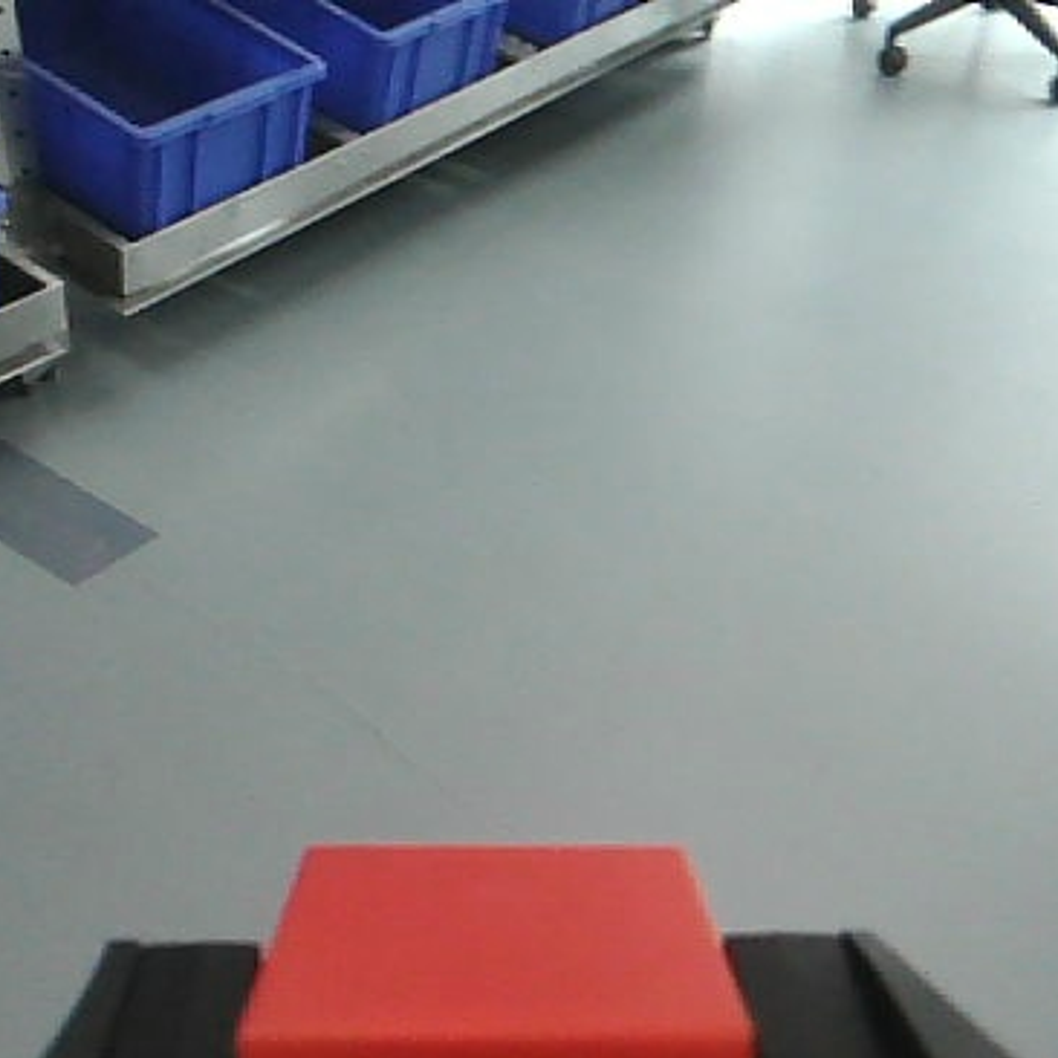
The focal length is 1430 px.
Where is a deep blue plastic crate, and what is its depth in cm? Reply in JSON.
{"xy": [154, 65], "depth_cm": 212.2}
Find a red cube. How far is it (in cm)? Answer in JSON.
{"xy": [501, 1047], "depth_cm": 10.0}
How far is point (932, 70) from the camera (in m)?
3.103
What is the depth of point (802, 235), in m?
2.470
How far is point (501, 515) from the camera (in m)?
1.818
